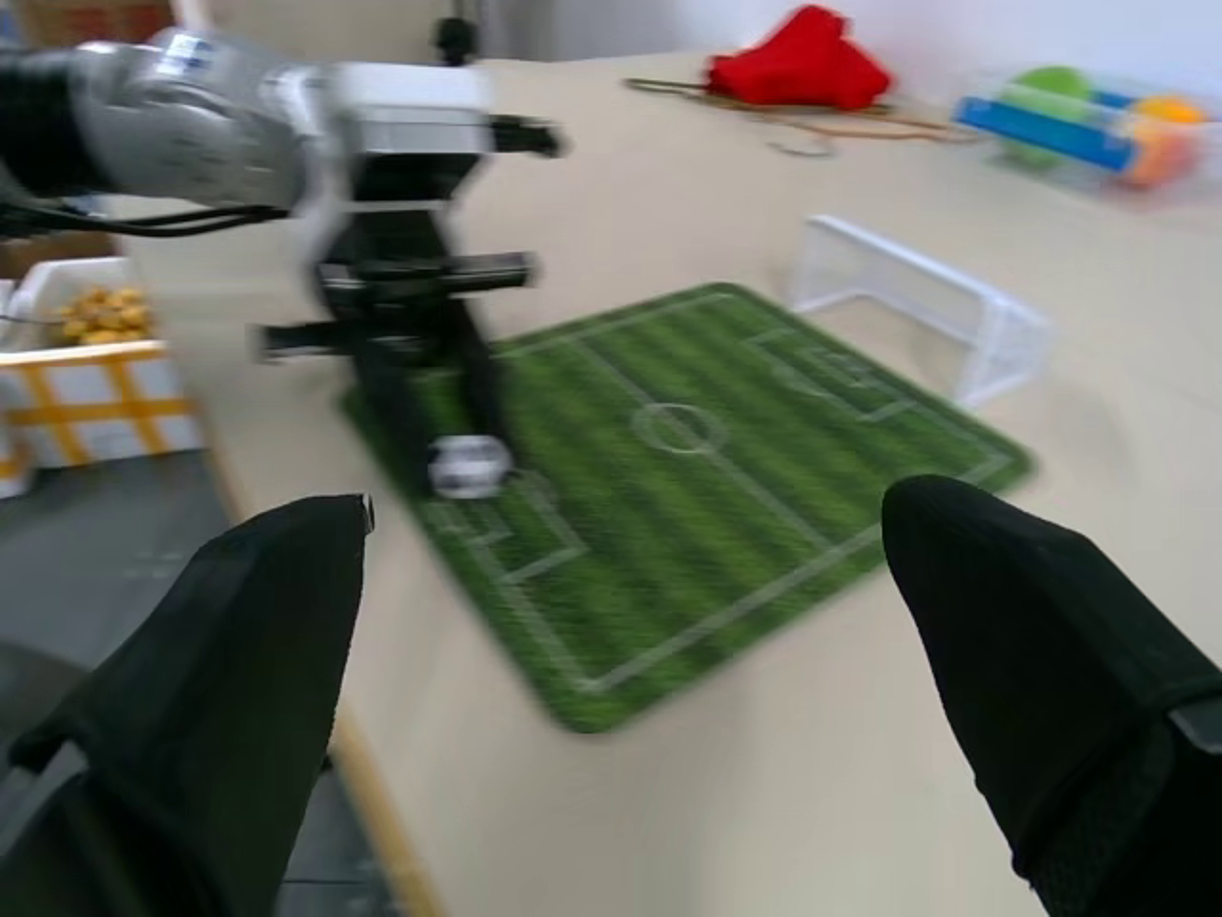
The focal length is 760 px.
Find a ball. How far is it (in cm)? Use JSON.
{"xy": [468, 465], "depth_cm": 24.9}
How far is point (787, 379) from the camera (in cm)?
34.5
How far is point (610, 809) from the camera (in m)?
0.183
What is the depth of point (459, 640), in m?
0.222
